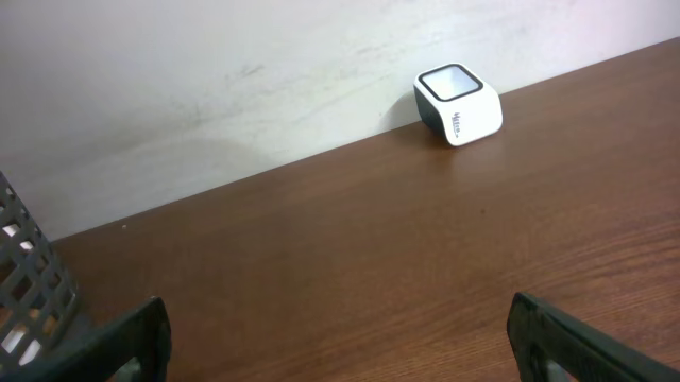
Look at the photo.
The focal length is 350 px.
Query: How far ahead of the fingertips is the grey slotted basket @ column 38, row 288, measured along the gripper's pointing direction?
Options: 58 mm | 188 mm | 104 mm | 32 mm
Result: 188 mm
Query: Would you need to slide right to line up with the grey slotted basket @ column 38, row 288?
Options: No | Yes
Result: No
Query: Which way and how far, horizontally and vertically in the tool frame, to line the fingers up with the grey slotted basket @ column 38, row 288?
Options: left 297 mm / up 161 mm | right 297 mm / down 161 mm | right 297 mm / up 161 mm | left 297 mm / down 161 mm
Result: left 297 mm / down 161 mm
